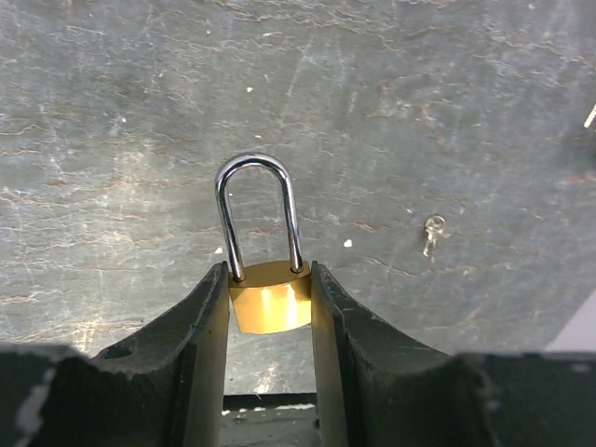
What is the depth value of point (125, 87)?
About 177 mm
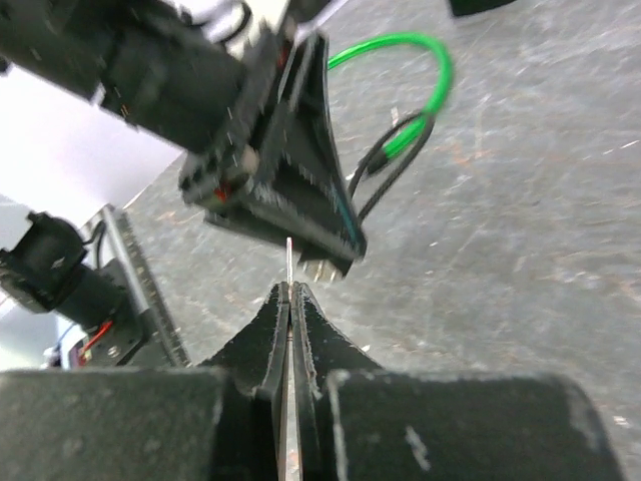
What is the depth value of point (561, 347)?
About 251 mm
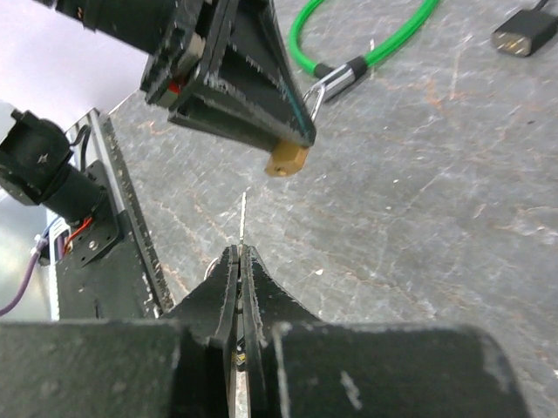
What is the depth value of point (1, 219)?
About 616 mm
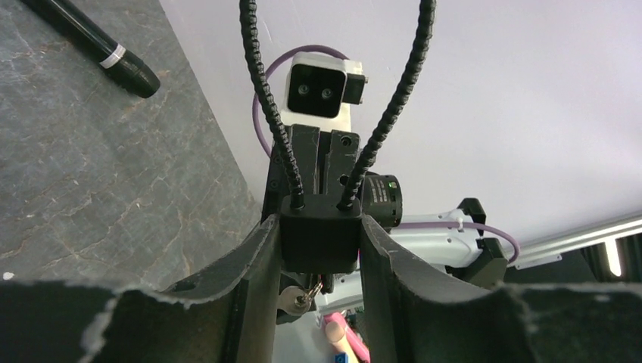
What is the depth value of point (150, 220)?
About 424 mm
